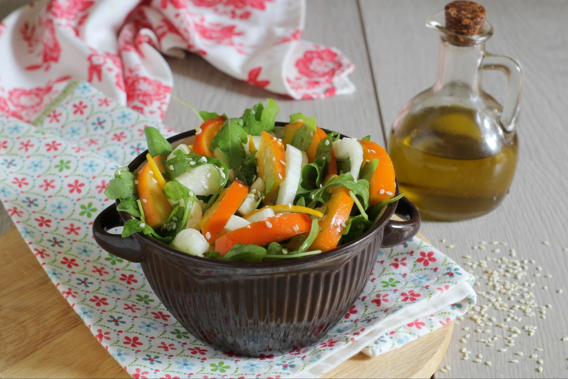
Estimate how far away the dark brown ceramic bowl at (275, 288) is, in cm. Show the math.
Edge pixels: (92, 237), (417, 232)
Real size ≈ 18.0 cm
Size in the image = √((417 - 92)² + (237 - 232)²) = 325 px
Focal length ≈ 1390 px
Distance = focal length · real size / size in the image = 1390 · 18.0 / 325 = 77.0 cm
